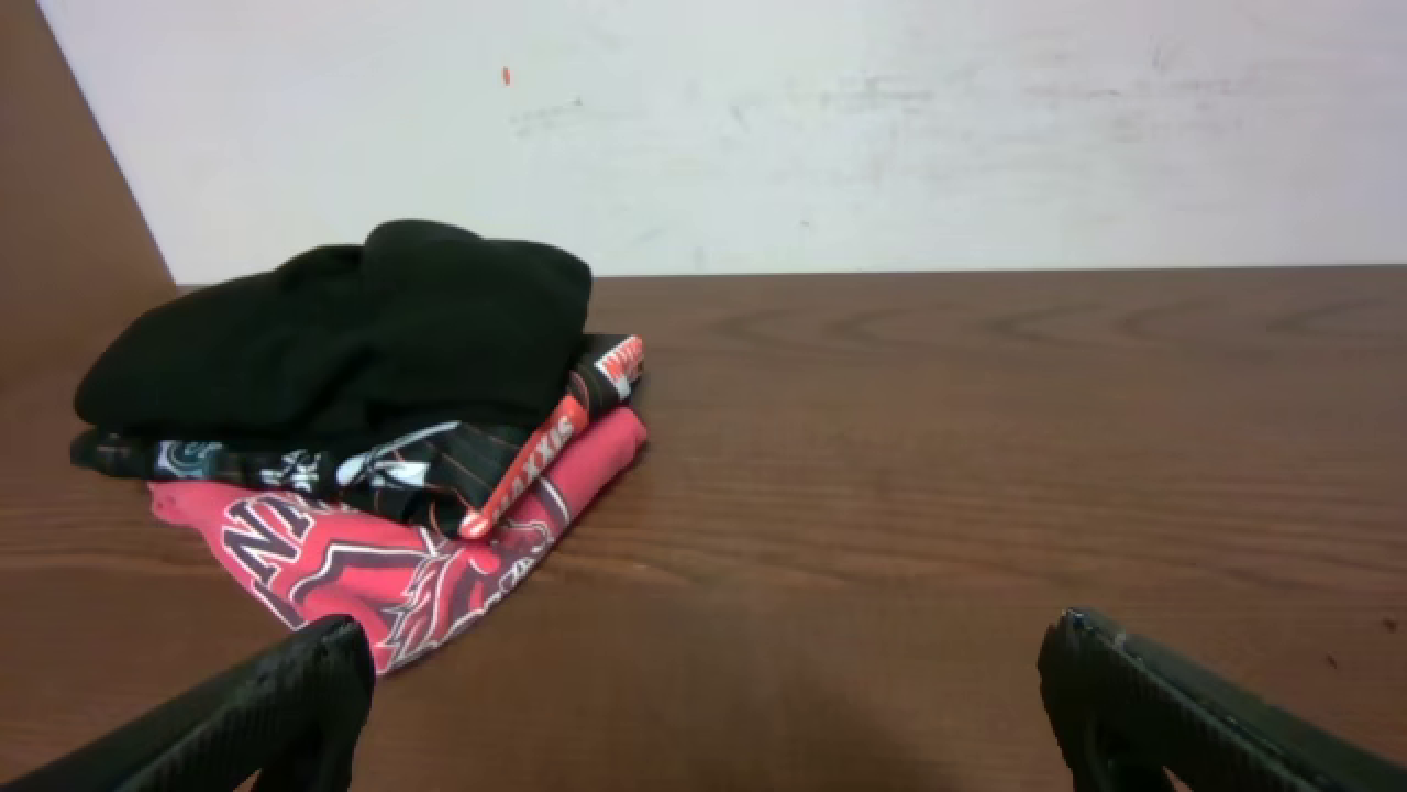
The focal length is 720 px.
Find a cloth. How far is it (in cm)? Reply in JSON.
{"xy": [407, 331], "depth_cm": 32.1}
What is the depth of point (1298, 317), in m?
0.51
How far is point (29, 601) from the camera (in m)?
0.33
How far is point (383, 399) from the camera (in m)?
0.31
